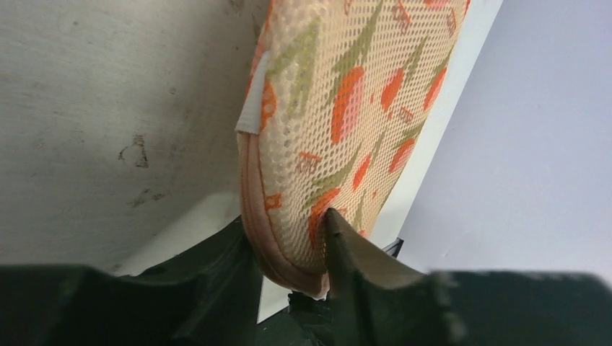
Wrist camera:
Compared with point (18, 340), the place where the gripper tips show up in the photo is higher.
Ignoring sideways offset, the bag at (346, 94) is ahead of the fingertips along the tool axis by 1.5 cm.
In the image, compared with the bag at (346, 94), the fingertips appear lower.
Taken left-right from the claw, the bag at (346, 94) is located 2.0 cm to the right.
